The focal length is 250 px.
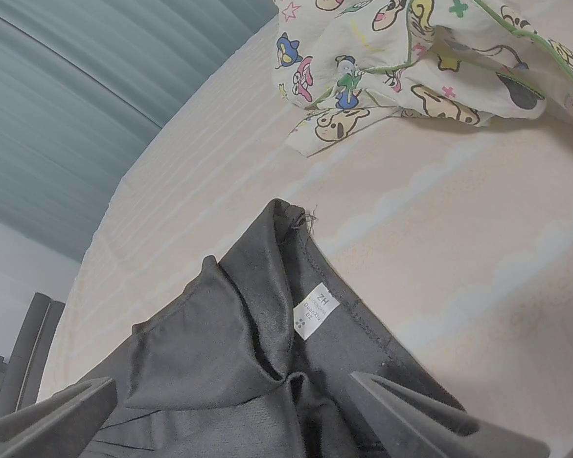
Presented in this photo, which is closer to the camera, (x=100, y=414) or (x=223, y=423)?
(x=100, y=414)

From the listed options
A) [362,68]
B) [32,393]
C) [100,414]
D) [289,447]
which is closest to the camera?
[100,414]

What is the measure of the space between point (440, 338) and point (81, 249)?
263.0cm

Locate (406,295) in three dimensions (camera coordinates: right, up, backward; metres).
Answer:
(0.064, -0.034, -0.130)

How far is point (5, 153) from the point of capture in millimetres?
1067

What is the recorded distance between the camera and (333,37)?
8.18 inches

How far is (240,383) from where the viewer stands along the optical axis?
129mm

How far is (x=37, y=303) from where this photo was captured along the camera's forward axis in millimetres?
1370

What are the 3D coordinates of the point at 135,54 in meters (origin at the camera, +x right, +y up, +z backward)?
(-0.761, 0.995, -1.083)

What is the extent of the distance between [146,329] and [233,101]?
1.607 feet

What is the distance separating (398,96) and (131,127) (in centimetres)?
165.9

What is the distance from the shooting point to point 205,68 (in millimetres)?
1257

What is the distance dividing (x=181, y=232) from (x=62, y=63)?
1.59 metres

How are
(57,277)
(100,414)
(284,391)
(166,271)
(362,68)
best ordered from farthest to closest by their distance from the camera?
(57,277) → (166,271) → (362,68) → (284,391) → (100,414)

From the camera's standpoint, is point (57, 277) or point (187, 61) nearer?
point (187, 61)

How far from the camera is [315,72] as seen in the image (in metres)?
0.24

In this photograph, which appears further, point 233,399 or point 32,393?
point 32,393

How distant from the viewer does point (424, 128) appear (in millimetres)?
180

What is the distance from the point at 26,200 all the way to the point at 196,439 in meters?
2.37

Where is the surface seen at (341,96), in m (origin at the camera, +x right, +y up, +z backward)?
(0.057, 0.127, -0.237)

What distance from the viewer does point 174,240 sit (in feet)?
1.09

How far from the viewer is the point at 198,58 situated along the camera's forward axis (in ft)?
3.97

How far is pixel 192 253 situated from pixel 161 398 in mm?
165
